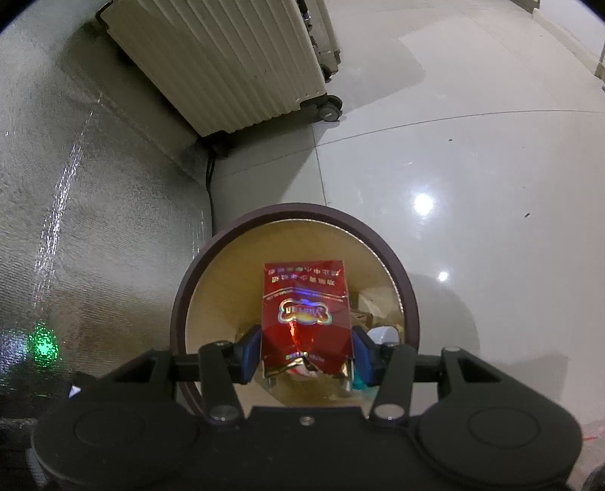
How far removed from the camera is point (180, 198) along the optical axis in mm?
535

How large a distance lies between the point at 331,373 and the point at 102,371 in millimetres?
329

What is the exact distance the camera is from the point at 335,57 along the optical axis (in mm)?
694

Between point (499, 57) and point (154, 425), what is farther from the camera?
point (499, 57)

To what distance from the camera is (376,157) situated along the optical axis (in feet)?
1.85

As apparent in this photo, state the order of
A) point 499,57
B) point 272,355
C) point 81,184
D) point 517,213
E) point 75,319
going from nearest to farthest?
point 272,355
point 75,319
point 81,184
point 517,213
point 499,57

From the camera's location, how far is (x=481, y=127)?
0.51 metres

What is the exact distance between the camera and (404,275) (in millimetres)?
225

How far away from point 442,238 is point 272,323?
43.5 centimetres

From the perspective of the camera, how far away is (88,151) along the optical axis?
30.4 cm

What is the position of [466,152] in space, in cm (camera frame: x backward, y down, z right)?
(-50.8, -23.9, 33.9)

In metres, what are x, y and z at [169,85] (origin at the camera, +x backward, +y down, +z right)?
(-0.462, -0.382, -0.299)

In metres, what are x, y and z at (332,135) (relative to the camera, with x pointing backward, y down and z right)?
(-0.618, -0.300, 0.055)

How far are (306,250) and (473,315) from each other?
31.8 cm

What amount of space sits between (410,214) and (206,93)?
0.50 metres

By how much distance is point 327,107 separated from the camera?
1.959 feet

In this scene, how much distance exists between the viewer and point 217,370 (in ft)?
0.25

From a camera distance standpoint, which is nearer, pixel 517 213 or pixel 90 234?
pixel 90 234

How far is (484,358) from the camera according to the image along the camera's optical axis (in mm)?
390

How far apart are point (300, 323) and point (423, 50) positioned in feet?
3.08

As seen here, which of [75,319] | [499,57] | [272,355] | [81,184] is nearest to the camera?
[272,355]

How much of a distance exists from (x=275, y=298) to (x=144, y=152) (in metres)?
0.47

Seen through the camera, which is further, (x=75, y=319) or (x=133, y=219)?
(x=133, y=219)
